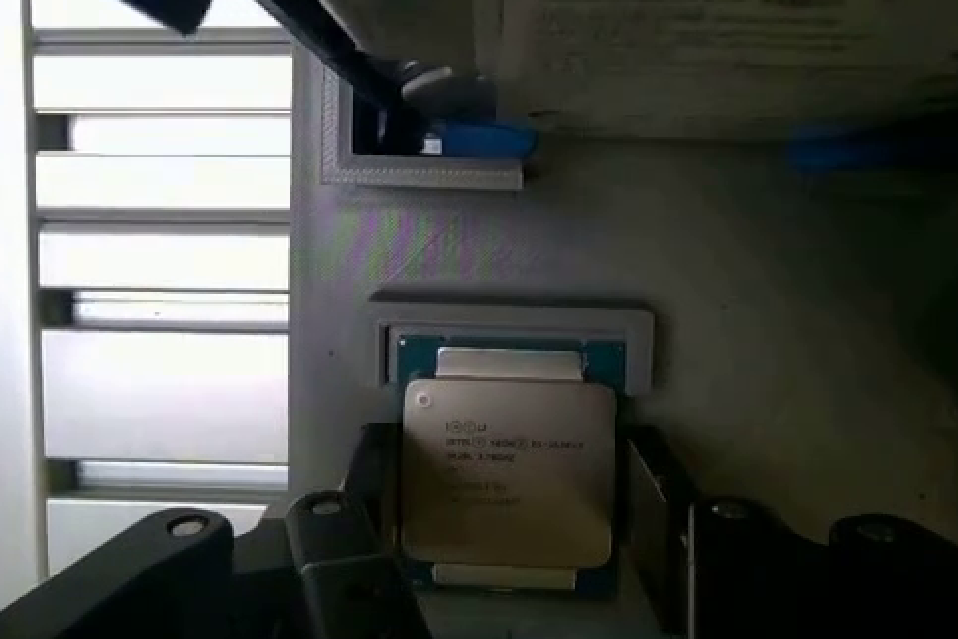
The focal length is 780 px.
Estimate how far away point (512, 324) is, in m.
0.15
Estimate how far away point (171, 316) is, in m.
0.18
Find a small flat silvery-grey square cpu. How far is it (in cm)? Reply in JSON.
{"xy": [508, 473], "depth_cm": 14.7}
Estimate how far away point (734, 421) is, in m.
0.16
